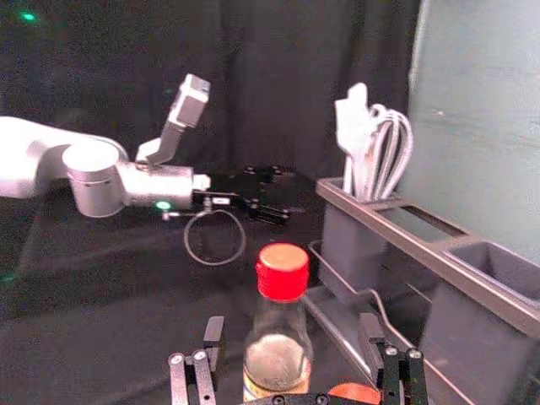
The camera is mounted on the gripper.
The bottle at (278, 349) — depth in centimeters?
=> 19.8 centimetres from the camera.
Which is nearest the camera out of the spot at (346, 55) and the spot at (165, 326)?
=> Closer: the spot at (165, 326)
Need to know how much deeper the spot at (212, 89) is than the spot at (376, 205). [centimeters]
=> 49.9 centimetres farther.
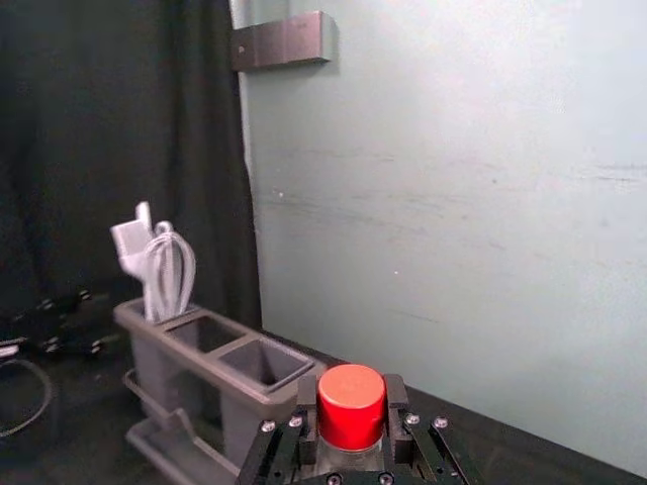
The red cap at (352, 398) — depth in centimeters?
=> 14.3 centimetres from the camera.
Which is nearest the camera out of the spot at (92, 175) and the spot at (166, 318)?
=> Closer: the spot at (166, 318)
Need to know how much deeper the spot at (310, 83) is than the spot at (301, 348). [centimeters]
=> 23.5 centimetres farther.
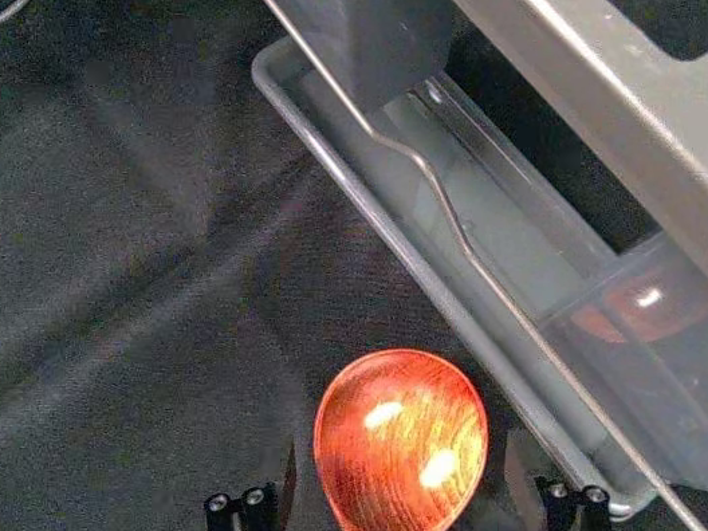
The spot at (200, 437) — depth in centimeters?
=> 20.7 centimetres from the camera.
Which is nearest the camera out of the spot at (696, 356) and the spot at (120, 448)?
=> Closer: the spot at (696, 356)
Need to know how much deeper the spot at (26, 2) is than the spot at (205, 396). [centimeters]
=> 5.7 centimetres farther.
